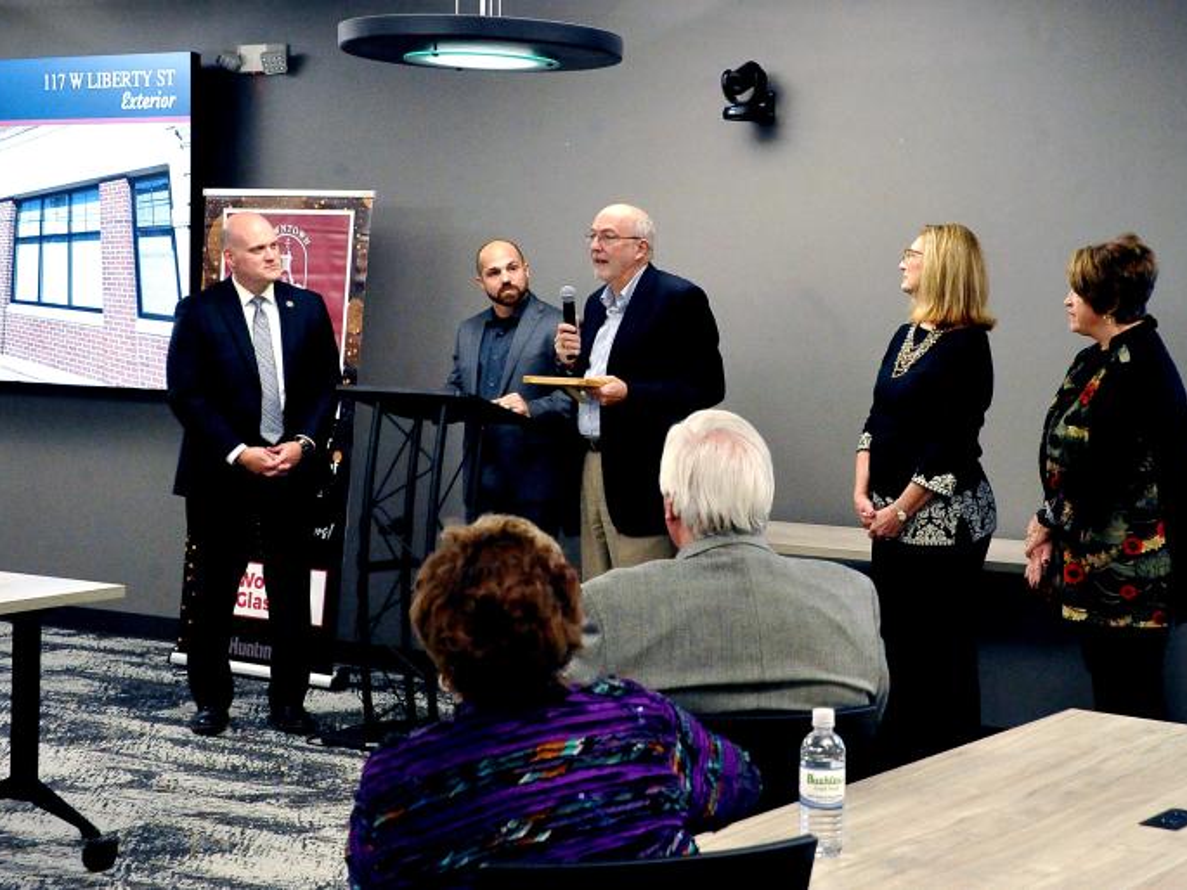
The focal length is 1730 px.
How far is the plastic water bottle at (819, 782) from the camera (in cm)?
220.1
